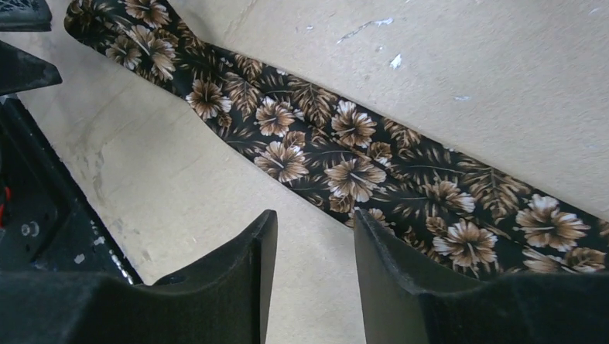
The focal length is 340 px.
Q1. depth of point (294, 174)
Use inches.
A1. Point (294, 174) sits about 7.5 inches away.

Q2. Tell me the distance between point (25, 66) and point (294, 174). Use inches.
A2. Looks like 7.5 inches.

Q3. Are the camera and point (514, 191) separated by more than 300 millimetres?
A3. Nope

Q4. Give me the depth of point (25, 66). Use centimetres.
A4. 22.5 centimetres from the camera.

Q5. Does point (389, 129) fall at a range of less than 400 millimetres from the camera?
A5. Yep

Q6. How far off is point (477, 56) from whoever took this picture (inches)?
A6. Point (477, 56) sits about 6.0 inches away.

